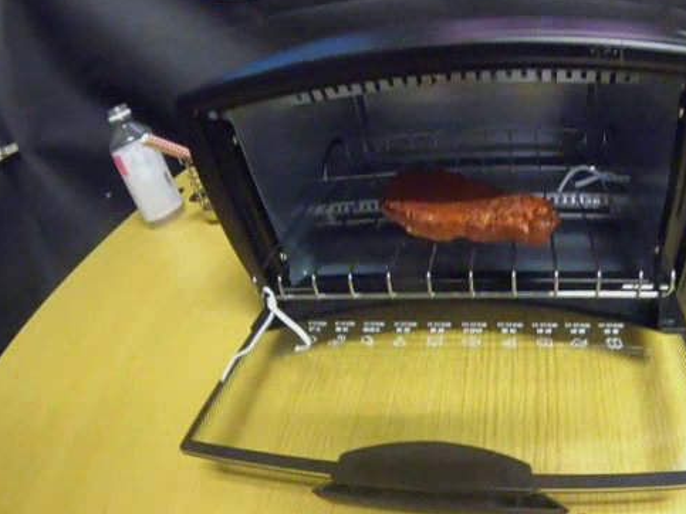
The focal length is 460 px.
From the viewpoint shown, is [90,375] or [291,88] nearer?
[291,88]

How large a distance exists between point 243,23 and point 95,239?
0.591m

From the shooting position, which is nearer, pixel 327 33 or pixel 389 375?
pixel 389 375

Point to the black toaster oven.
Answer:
(513, 173)

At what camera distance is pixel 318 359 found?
29.1cm

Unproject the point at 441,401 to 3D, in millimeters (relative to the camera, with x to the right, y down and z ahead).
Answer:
(52, 89, 237)

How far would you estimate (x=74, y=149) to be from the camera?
843 millimetres

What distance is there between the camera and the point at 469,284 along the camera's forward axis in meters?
0.256

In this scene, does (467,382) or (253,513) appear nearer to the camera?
(253,513)

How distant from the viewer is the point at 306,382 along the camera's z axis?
277 mm

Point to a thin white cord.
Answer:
(276, 313)

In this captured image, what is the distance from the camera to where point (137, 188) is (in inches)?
22.60

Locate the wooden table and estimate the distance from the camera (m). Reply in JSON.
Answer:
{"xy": [85, 465], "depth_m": 0.270}

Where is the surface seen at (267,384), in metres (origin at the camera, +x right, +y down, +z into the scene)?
(-0.050, 0.090, 0.285)

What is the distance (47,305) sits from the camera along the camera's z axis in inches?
20.56

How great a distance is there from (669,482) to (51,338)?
560mm

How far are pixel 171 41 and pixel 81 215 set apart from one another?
45.4 cm

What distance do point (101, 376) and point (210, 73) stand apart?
0.629 meters

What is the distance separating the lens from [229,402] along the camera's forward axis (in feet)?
0.917

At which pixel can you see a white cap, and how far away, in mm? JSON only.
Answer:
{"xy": [120, 112], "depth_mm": 522}

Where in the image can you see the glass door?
(459, 402)

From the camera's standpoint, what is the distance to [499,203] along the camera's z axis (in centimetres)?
24.1

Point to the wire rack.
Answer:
(456, 273)
